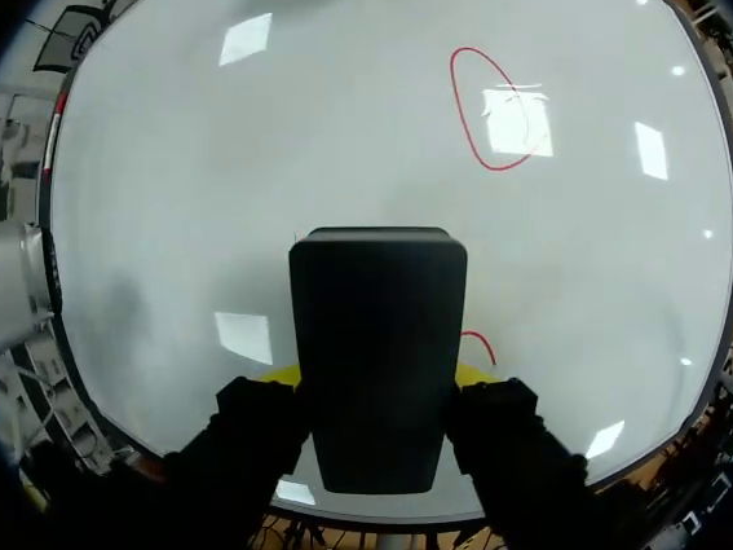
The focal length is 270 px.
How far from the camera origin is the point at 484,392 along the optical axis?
0.076 metres

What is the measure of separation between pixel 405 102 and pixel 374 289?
0.095m

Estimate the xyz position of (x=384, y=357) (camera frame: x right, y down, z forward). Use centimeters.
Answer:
(0.5, 2.4, 7.5)

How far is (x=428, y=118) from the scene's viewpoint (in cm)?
11.0

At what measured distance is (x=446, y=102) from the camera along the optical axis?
10.7cm

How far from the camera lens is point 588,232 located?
0.108m

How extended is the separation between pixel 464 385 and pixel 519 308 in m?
0.060

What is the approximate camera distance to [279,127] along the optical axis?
0.393ft

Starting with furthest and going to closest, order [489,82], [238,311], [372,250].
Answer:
[238,311]
[489,82]
[372,250]

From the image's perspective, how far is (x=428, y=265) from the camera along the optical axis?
0.068 metres

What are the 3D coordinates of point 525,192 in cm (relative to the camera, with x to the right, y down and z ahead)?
(7.6, -3.9, 11.0)

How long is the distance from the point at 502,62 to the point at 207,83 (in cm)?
17.5

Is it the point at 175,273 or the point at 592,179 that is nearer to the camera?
the point at 592,179

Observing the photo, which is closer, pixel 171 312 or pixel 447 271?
pixel 447 271

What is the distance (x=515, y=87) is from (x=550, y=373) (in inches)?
6.28

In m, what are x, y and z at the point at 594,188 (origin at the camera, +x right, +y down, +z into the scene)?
(0.123, -0.045, 0.103)

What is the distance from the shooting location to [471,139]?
4.31 inches

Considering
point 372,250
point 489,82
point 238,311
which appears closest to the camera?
point 372,250

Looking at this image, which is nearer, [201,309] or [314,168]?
[314,168]

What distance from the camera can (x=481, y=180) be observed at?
0.113 m

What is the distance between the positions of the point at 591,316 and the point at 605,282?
2.1 cm

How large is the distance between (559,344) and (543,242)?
0.197 ft

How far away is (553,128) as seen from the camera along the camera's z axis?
10.1 centimetres
